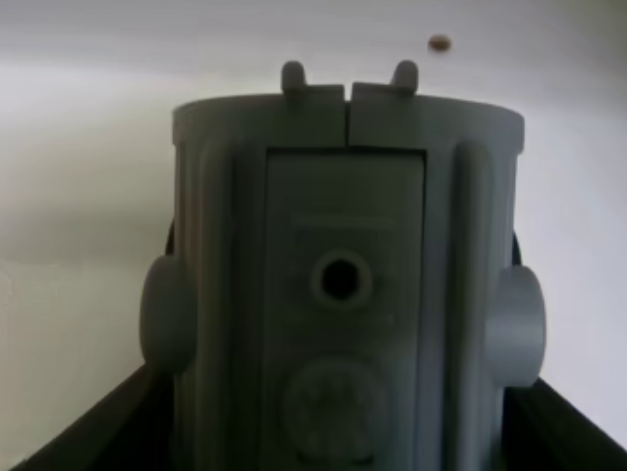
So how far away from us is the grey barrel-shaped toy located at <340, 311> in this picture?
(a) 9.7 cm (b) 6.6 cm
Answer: (b) 6.6 cm
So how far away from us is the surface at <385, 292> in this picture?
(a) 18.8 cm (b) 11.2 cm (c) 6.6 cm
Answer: (c) 6.6 cm
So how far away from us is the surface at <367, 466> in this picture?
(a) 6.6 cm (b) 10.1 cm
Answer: (a) 6.6 cm
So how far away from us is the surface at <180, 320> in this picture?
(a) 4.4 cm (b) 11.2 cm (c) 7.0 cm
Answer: (c) 7.0 cm
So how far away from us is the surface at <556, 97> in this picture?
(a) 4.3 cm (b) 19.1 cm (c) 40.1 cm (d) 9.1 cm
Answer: (b) 19.1 cm
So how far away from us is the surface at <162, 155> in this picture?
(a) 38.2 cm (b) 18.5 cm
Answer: (b) 18.5 cm
